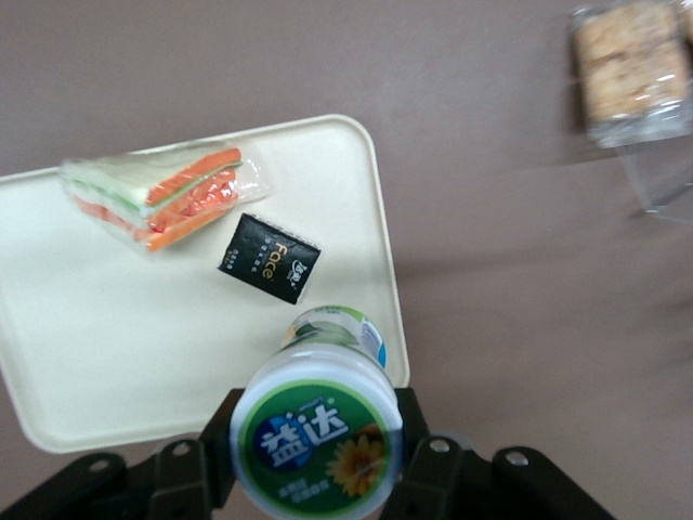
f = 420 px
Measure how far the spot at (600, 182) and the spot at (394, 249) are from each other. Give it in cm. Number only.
18.9
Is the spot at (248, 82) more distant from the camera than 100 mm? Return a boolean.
true
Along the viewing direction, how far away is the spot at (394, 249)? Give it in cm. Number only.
37.8
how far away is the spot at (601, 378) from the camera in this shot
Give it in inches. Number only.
15.7
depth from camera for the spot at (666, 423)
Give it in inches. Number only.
16.0
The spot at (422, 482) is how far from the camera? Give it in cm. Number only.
8.7
